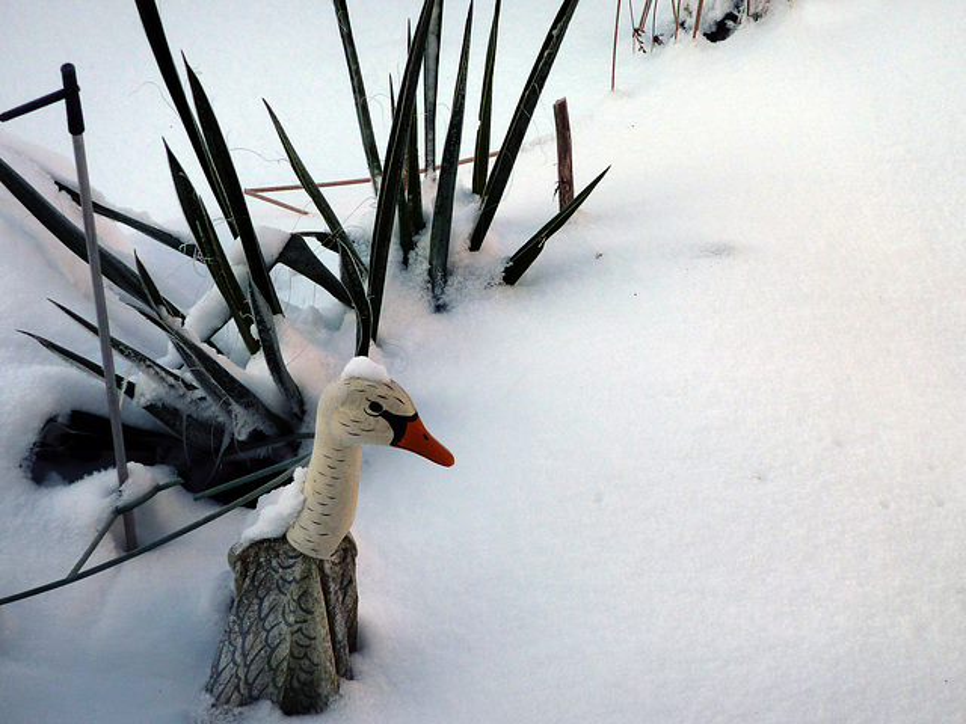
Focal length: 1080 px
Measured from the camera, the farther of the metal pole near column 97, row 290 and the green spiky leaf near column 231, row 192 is the green spiky leaf.
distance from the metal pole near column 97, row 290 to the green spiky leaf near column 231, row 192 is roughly 1 foot
